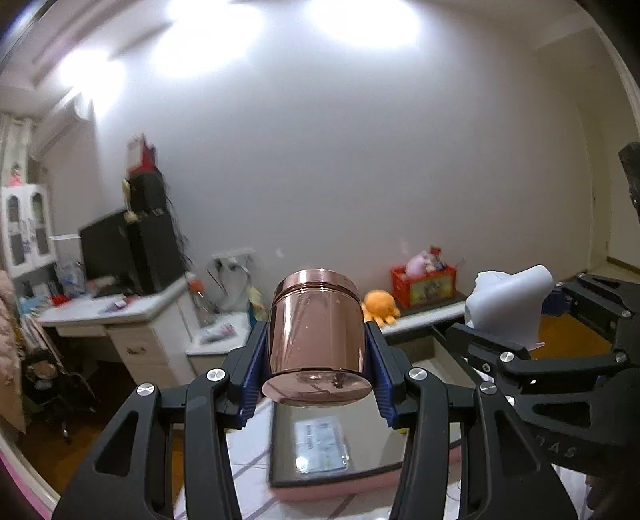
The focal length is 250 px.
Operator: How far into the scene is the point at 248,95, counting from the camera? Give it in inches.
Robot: 42.2 inches.
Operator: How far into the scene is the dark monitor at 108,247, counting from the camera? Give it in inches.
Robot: 41.4 inches.
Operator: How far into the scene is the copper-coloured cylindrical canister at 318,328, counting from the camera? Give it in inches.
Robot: 3.6 inches.
